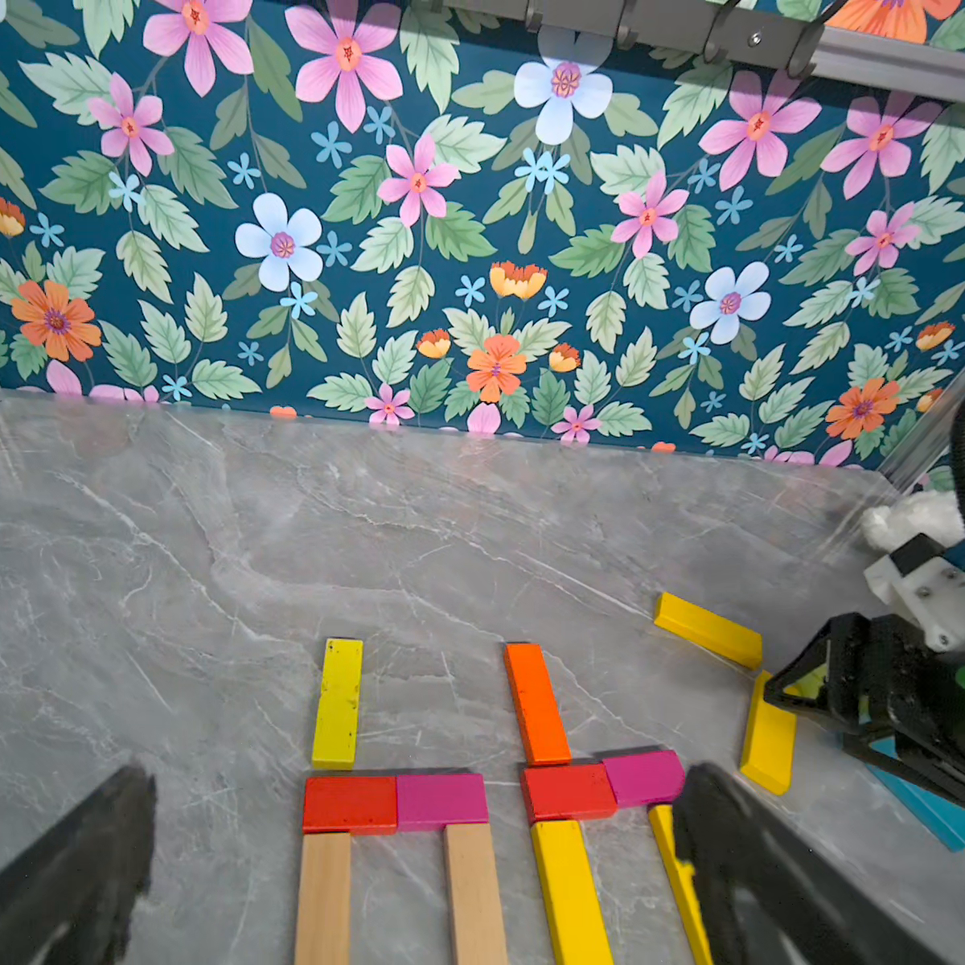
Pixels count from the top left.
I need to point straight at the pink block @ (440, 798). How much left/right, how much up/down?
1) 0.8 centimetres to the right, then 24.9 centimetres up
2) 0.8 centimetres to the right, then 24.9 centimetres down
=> 2) 0.8 centimetres to the right, then 24.9 centimetres down
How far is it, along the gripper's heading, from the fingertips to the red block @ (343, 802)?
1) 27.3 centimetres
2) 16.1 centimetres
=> 2) 16.1 centimetres
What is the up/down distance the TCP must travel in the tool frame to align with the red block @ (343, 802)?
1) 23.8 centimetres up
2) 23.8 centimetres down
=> 2) 23.8 centimetres down
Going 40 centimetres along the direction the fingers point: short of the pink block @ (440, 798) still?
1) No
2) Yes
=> 1) No
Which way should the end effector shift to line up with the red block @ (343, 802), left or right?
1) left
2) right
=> 1) left
